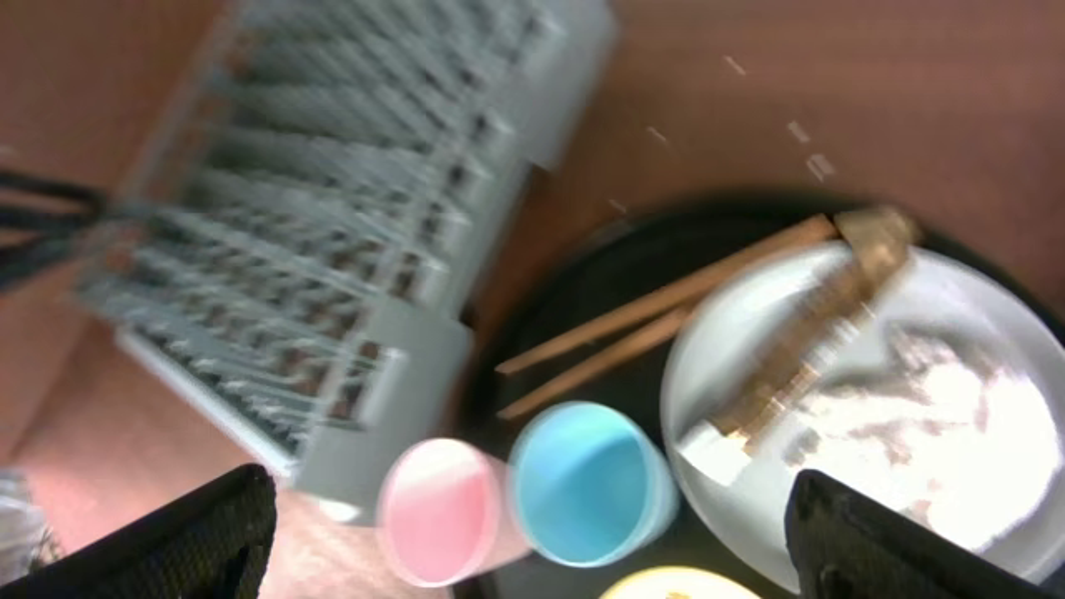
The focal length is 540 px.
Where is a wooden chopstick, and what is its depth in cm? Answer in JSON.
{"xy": [659, 330], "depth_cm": 36.1}
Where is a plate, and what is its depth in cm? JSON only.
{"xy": [941, 297], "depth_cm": 28.2}
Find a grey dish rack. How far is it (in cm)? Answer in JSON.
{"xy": [371, 113], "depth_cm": 54.7}
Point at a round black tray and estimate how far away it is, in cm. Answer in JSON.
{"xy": [653, 248], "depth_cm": 38.8}
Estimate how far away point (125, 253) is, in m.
0.644
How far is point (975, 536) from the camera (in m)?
0.248
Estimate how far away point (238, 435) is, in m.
0.488
